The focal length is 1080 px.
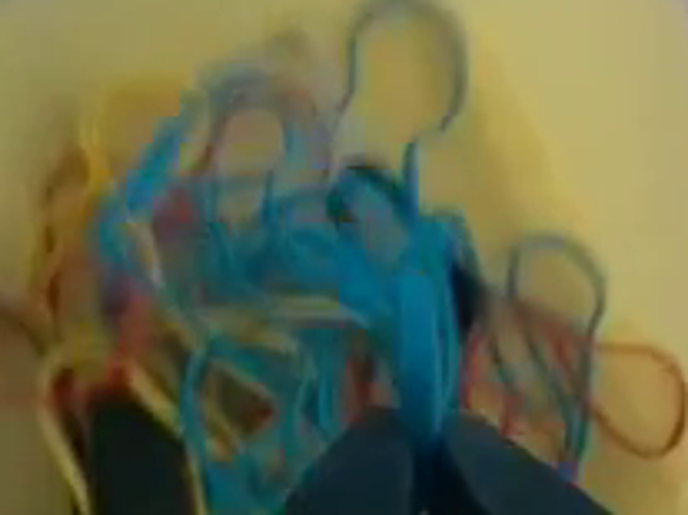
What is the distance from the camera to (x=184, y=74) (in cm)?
30.4

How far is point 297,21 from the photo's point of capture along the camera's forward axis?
1.038 ft

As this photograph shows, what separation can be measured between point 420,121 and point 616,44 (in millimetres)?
73

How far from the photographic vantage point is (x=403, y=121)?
0.316 meters

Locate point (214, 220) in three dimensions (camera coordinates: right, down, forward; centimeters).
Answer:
(-3.4, -0.9, 28.2)

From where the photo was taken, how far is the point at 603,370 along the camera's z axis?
1.023 ft

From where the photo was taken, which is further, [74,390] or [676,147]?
[676,147]

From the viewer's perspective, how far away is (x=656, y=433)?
31.2 cm

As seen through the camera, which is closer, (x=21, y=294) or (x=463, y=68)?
(x=21, y=294)

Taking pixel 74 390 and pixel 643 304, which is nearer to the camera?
pixel 74 390

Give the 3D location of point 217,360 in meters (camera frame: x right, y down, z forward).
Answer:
(-0.030, 0.025, 0.259)

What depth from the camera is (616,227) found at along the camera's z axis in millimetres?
326

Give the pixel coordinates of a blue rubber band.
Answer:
[423, 333]

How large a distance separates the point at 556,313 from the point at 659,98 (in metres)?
0.081

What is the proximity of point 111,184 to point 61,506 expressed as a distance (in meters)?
0.083

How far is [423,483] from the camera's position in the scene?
94mm

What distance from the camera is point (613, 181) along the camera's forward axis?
0.329 meters

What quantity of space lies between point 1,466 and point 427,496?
0.198 metres
